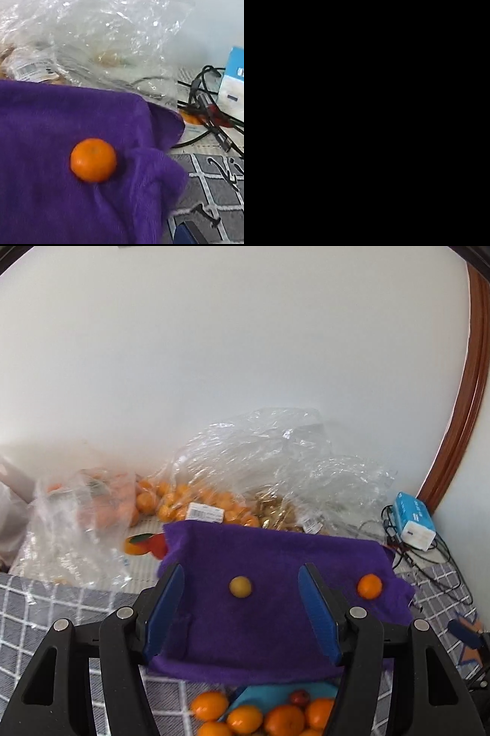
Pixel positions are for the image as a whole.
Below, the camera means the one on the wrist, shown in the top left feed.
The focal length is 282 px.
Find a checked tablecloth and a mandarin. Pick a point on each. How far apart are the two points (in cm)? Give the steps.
Checked tablecloth: at (235, 204), depth ≈ 24.1 cm
Mandarin: at (92, 159), depth ≈ 23.4 cm
Offset in the image plane ≈ 14.7 cm
Depth offset = 24.1 - 23.4 = 0.7 cm
Total distance = sqrt(offset in the image plane^2 + depth offset^2) = sqrt(14.7^2 + 0.7^2) = 14.7 cm
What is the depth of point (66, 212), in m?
0.22
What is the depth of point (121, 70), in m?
0.36
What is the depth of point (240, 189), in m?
0.26
